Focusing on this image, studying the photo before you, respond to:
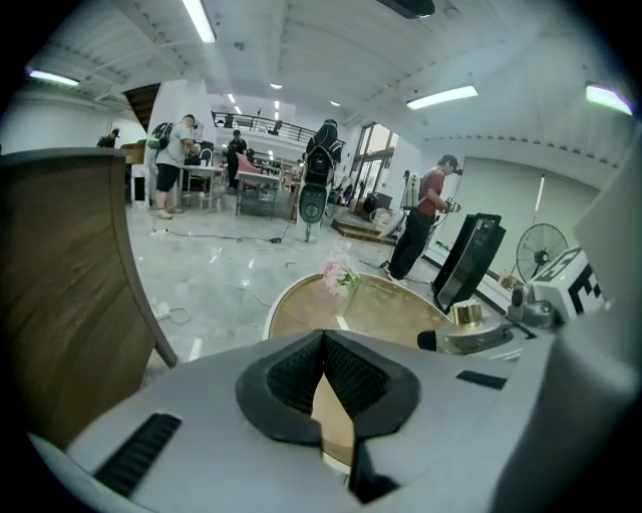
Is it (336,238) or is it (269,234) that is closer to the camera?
(269,234)

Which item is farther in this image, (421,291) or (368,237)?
(368,237)

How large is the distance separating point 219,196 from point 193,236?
1.470 metres

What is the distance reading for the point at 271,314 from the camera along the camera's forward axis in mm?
306

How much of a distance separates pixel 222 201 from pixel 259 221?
0.957m

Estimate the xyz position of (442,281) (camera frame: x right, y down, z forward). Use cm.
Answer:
(159.2, 35.1, 163.8)

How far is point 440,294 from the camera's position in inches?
55.28

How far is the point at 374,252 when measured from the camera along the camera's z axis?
2.466 metres

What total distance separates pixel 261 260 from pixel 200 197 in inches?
81.75

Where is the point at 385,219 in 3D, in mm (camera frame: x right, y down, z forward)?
(1609, -855, 3522)

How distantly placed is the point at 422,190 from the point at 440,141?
290.8 centimetres

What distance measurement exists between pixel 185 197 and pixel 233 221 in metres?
1.369

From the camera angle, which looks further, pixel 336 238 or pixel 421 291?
pixel 336 238

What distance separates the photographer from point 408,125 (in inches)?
100.39

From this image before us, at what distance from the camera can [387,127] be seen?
2.624m

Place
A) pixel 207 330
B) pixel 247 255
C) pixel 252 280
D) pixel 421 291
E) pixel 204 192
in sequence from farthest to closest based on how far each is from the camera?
pixel 204 192 → pixel 421 291 → pixel 247 255 → pixel 252 280 → pixel 207 330

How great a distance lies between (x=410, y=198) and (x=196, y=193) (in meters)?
3.423

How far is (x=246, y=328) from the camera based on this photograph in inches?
27.33

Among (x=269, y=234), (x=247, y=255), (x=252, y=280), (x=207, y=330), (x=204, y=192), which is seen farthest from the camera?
(x=204, y=192)

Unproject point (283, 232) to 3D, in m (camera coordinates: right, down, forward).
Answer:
(-0.557, -0.318, 2.193)

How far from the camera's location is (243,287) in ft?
3.155

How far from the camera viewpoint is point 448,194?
254.4 centimetres

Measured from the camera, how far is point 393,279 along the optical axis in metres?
1.669
